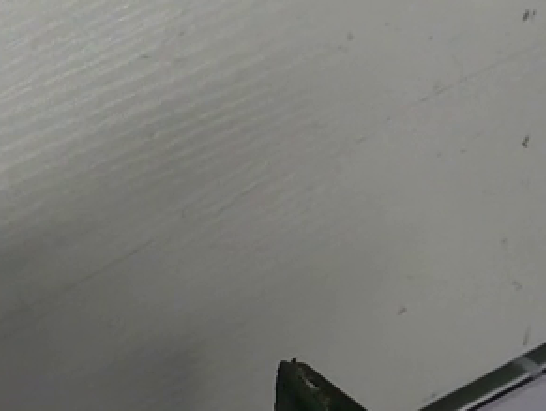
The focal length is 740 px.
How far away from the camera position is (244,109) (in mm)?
200

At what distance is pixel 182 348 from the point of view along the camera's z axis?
8.28 inches

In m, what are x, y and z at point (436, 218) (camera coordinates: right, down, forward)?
(0.047, 0.004, 0.227)

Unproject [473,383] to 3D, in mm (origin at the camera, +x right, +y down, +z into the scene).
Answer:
(64, 58, 246)

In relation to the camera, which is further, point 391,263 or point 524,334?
point 524,334

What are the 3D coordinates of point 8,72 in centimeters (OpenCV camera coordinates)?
(-6.5, -3.3, 17.8)

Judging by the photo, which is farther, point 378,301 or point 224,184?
point 378,301

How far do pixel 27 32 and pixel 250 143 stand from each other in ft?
0.21

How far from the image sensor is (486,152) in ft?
0.74

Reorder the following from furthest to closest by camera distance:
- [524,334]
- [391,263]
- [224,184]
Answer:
1. [524,334]
2. [391,263]
3. [224,184]

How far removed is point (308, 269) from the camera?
21.7 cm

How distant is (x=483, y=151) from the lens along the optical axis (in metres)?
0.23

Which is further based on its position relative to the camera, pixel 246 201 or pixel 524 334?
pixel 524 334

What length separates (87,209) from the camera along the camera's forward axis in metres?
0.19

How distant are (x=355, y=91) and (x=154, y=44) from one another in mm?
56

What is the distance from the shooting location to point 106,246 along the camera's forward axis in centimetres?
19.6

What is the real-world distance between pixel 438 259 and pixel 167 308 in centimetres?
8.3

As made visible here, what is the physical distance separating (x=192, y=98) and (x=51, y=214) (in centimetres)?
4.8

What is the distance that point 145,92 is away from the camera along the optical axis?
19.1cm

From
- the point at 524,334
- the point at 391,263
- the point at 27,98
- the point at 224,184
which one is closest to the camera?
the point at 27,98

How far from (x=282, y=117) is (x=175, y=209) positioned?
0.123ft

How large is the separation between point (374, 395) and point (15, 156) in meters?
0.13

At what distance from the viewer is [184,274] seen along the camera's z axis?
0.20 metres
